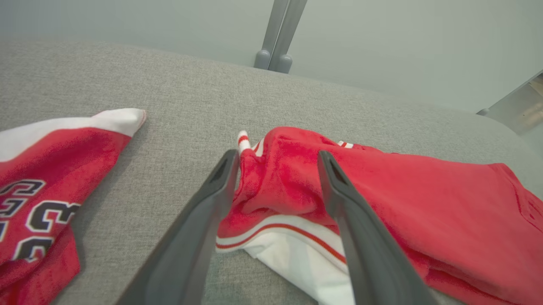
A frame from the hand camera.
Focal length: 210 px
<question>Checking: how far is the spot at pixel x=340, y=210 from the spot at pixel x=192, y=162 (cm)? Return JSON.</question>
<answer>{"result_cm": 13.2}</answer>
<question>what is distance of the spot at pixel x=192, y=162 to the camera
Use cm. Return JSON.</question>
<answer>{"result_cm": 17.2}</answer>
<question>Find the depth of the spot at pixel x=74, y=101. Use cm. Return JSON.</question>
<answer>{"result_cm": 17.7}</answer>
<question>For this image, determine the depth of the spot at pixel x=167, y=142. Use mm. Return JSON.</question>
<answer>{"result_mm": 176}</answer>
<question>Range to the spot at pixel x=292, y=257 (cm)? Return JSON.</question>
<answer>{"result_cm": 13.4}</answer>
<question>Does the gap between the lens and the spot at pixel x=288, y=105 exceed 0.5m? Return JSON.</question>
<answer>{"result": false}</answer>
